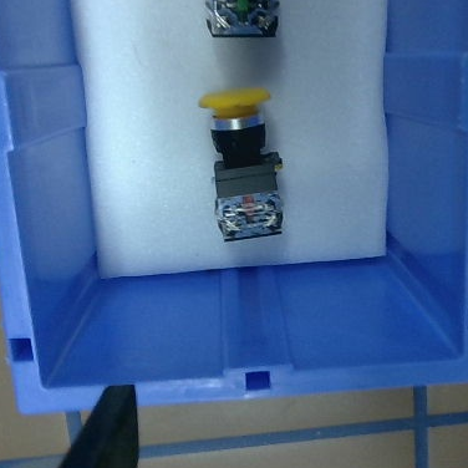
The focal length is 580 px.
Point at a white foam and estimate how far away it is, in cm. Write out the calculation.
Location: (149, 56)
Edges: (86, 82), (381, 82)
Size in the image = 381 - 86 = 295 px
Real size: about 16.7 cm
Depth = focal length * real size / size in the image = 580 * 16.7 / 295 = 32.8 cm
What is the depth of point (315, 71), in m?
0.331
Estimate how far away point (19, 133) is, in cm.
23.5
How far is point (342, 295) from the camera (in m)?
0.312
